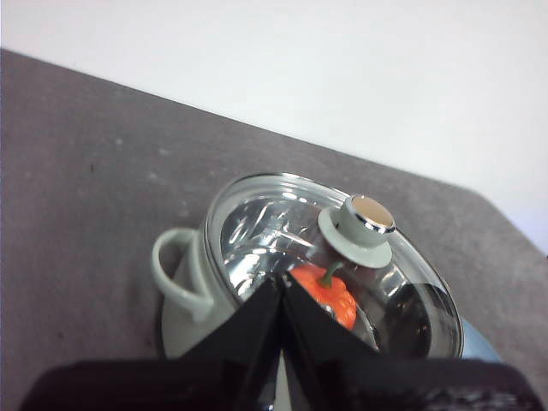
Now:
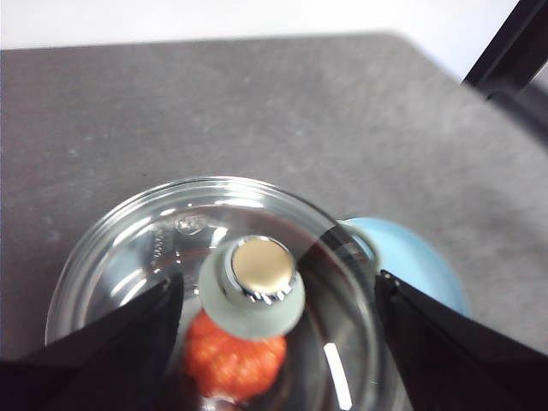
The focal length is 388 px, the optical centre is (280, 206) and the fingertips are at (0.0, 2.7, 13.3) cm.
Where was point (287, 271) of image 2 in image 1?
[386, 223]
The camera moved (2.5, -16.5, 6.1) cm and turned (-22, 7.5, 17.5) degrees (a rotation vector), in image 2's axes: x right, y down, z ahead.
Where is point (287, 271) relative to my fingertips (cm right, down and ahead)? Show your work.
Same point in image 1: (386, 223)
Lens distortion: small
Without the rotation = (386, 223) rotated by (22, -7.5, -17.5) degrees = (316, 45)
Shift in y = 45 - 271 = -226 px
Pixels from centre = 45 - 206 = -161 px
Depth = (focal length · move down - pixels from centre · move ahead) / shift = (388 · (-16.5) - (-161) · 6.1) / (-226) = (-6402 - (-982.1)) / (-226) = -5419.9 / (-226) = 24.0 cm
Right of the camera = (x - centre x) · depth / focal length = (287 - 280) · 24.0 / 388 = 0.4 cm
Down from the camera = (y - centre y) · depth / focal length = (271 - 206) · 24.0 / 388 = 4.0 cm
Offset = (right, down, depth) - fingertips = (0.4, 4.0, 24.0) - (0.0, 2.7, 13.3) = (0.4, 1.3, 10.7) cm
Between the fingers? no
